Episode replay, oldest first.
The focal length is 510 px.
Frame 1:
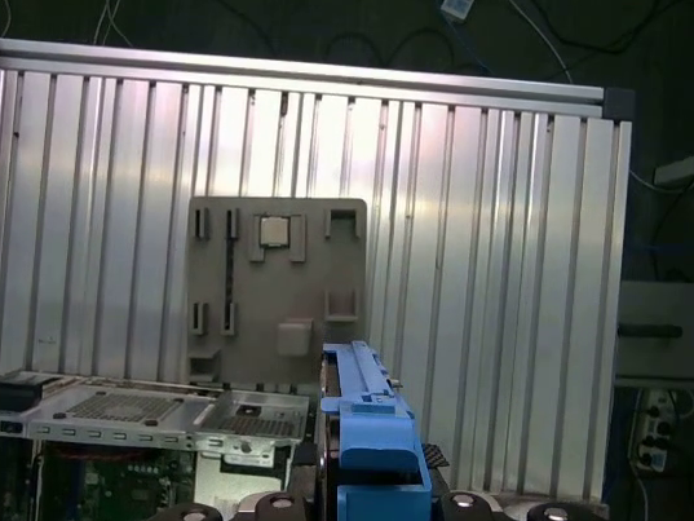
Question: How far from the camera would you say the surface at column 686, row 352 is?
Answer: Close to 107 cm.

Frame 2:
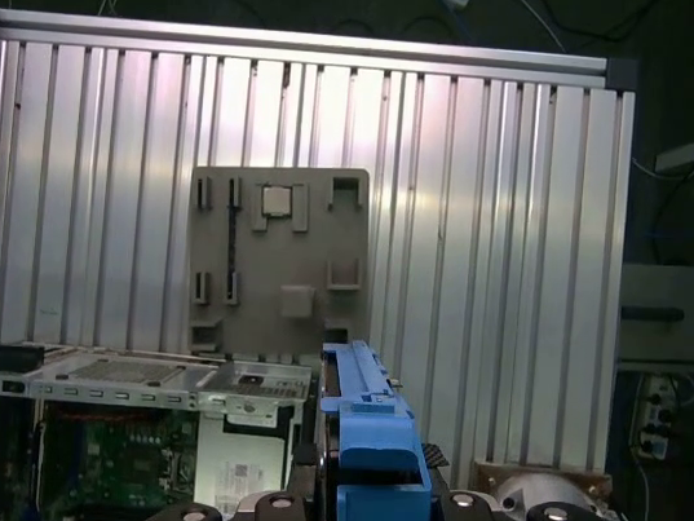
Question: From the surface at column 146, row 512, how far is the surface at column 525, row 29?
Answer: It comes to 150 cm.

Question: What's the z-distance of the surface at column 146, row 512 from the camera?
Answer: The surface at column 146, row 512 sits about 57 cm away.

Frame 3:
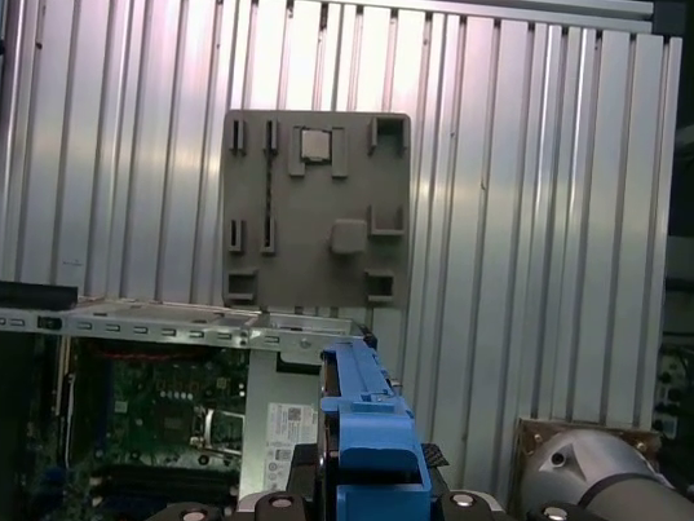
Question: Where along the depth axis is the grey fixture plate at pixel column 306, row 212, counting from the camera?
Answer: Close to 57 cm.

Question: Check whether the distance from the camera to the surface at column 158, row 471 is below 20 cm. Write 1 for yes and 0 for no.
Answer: 0

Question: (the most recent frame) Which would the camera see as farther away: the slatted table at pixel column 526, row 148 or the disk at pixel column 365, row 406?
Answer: The slatted table.

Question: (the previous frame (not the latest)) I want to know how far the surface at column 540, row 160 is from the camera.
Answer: Roughly 62 cm.

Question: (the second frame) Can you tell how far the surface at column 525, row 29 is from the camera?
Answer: The surface at column 525, row 29 sits about 147 cm away.

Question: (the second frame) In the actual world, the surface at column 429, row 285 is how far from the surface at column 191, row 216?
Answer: Roughly 29 cm in a straight line.

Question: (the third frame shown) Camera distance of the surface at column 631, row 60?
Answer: Depth: 61 cm.

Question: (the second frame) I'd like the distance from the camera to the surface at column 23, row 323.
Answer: Roughly 59 cm.

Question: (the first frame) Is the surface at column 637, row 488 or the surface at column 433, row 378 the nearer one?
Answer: the surface at column 433, row 378

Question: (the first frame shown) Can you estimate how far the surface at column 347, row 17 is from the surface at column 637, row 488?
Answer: Roughly 157 cm in a straight line.

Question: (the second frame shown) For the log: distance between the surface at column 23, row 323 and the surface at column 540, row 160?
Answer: About 65 cm.

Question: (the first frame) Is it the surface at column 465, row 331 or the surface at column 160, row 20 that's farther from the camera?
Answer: Probably the surface at column 160, row 20.

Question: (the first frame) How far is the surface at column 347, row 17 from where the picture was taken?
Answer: About 146 cm from the camera.

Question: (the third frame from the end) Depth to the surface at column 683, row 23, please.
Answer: Around 149 cm.

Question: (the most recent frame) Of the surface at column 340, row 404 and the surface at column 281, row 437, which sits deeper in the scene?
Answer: Probably the surface at column 281, row 437.

